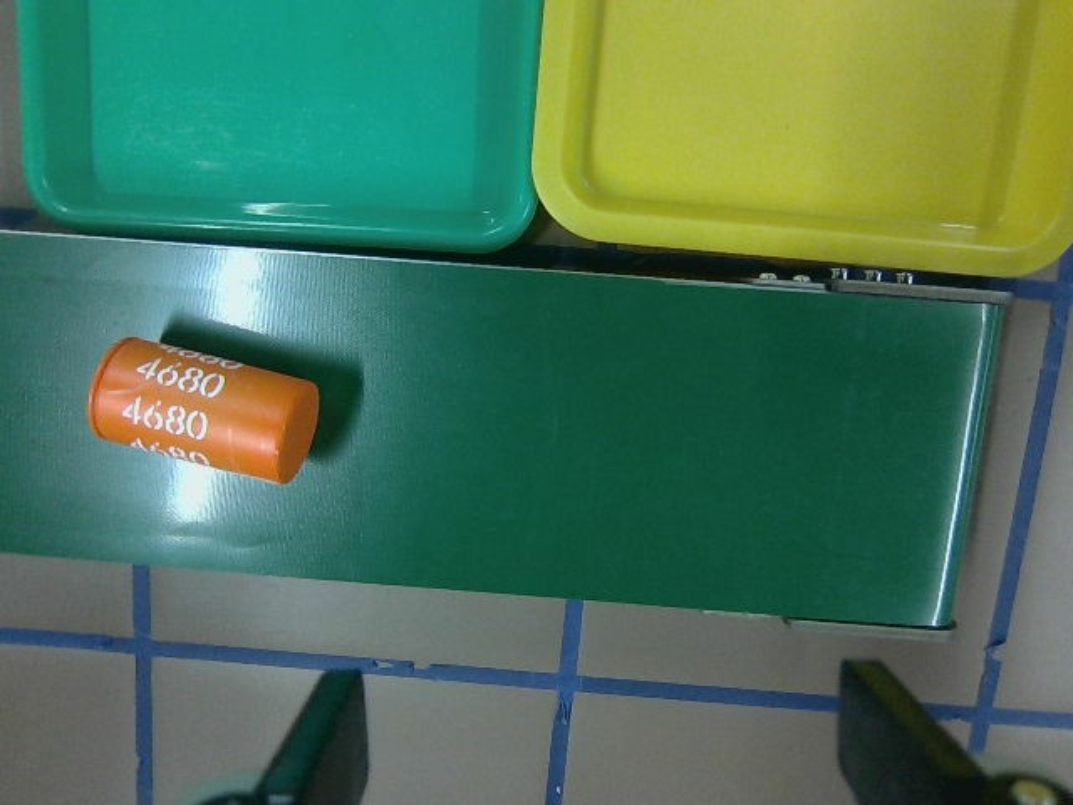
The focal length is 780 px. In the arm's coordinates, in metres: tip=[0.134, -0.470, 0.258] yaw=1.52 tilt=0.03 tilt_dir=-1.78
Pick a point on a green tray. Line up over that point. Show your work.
Green tray: at (326, 121)
Where the gripper would land: (579, 482)
Gap right in the image ≈ -0.124 m
Gap up in the image ≈ 0.178 m
Image right, in the arm's axes = (cos(yaw), sin(yaw)) = (cos(1.52), sin(1.52)) = (0.051, 0.999)
Image up, in the arm's axes = (-sin(yaw), cos(yaw)) = (-0.999, 0.051)
Move = gap right × image right + gap up × image up = -0.124 × (0.051, 0.999) + 0.178 × (-0.999, 0.051) = (-0.184, -0.115) m
New position = tip + move = (0.134, -0.470) + (-0.184, -0.115) = (-0.050, -0.585) m
Length of the move = √((-0.184)² + (-0.115)²) = 0.217 m
Lined up already (within 0.02 m)? 0.217 ≥ 0.02, so no
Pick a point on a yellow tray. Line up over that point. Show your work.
Yellow tray: at (865, 133)
Where the gripper would land: (579, 482)
Gap right in the image ≈ 0.147 m
Gap up in the image ≈ 0.164 m
Image right, in the arm's axes = (cos(yaw), sin(yaw)) = (cos(1.52), sin(1.52)) = (0.051, 0.999)
Image up, in the arm's axes = (-sin(yaw), cos(yaw)) = (-0.999, 0.051)
Move = gap right × image right + gap up × image up = 0.147 × (0.051, 0.999) + 0.164 × (-0.999, 0.051) = (-0.156, 0.155) m
New position = tip + move = (0.134, -0.470) + (-0.156, 0.155) = (-0.022, -0.315) m
Length of the move = √((-0.156)² + 0.155²) = 0.220 m
Lined up already (within 0.02 m)? 0.220 ≥ 0.02, so no
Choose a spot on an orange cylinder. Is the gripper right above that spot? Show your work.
Orange cylinder: at (180, 403)
Where the gripper would land: (579, 482)
Gap right in the image ≈ -0.167 m
Gap up in the image ≈ 0.044 m
Image right, in the arm's axes = (cos(yaw), sin(yaw)) = (cos(1.52), sin(1.52)) = (0.051, 0.999)
Image up, in the arm's axes = (-sin(yaw), cos(yaw)) = (-0.999, 0.051)
Move = gap right × image right + gap up × image up = -0.167 × (0.051, 0.999) + 0.044 × (-0.999, 0.051) = (-0.052, -0.165) m
New position = tip + move = (0.134, -0.470) + (-0.052, -0.165) = (0.082, -0.635) m
Length of the move = √((-0.052)² + (-0.165)²) = 0.173 m
Lined up (within 0.02 m)? 0.173 ≥ 0.02, so no
